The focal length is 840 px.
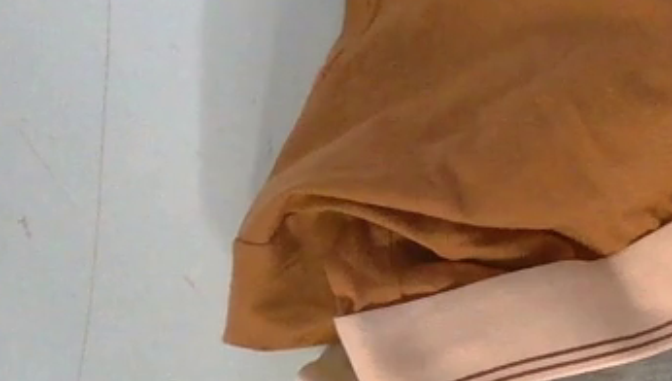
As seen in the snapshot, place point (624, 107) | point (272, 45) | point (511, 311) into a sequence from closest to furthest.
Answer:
point (624, 107)
point (511, 311)
point (272, 45)

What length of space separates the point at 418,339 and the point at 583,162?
7.2cm

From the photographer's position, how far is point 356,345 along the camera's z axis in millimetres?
254

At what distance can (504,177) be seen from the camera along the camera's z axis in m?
0.239

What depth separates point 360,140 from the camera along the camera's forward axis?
265 mm

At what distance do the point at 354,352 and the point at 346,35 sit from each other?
12.8 centimetres

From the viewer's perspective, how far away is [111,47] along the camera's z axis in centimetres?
35.0

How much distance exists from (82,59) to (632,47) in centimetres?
21.8

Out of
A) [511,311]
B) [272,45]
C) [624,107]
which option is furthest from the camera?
[272,45]

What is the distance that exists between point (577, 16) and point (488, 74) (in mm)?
32

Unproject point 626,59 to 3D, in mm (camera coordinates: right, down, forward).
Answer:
(81, -37, 230)

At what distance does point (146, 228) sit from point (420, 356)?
145mm

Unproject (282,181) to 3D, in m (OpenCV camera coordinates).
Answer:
(-0.015, -0.002, 0.261)

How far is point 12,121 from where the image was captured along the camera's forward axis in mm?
358

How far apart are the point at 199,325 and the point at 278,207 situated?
0.107m

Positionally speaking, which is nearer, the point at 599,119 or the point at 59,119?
the point at 599,119

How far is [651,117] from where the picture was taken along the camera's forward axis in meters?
0.226

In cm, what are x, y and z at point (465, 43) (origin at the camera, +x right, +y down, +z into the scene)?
(4.2, -4.6, 27.1)

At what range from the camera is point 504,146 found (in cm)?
24.1

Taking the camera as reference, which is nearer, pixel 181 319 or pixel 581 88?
pixel 581 88

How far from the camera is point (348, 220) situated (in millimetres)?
262

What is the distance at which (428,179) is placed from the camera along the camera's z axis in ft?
0.801

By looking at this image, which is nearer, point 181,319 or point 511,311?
point 511,311
